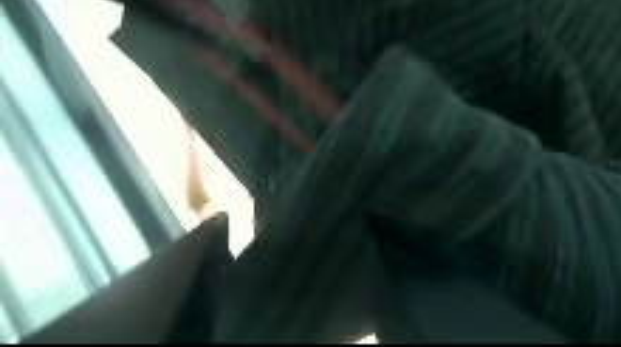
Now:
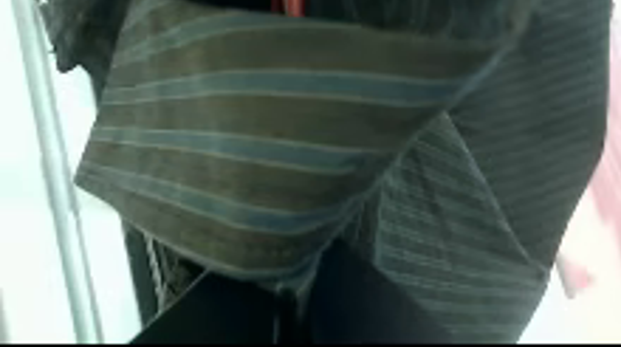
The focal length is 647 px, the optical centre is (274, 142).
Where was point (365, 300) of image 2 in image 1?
on the gripper
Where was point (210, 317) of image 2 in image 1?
on the gripper
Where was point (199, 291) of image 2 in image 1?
on the gripper
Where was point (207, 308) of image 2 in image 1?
on the gripper
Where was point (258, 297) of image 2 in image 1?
on the gripper
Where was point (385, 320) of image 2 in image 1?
on the gripper
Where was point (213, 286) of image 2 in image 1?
on the gripper
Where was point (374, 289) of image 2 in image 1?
on the gripper
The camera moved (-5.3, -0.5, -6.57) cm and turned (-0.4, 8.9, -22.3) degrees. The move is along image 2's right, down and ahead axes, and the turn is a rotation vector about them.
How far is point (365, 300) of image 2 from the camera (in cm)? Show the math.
Same point in image 1: it moves with the camera, so can't triangulate
Depth by eye ≈ 11.5 cm
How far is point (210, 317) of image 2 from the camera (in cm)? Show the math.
Same point in image 1: it moves with the camera, so can't triangulate
Depth by eye ≈ 10.8 cm
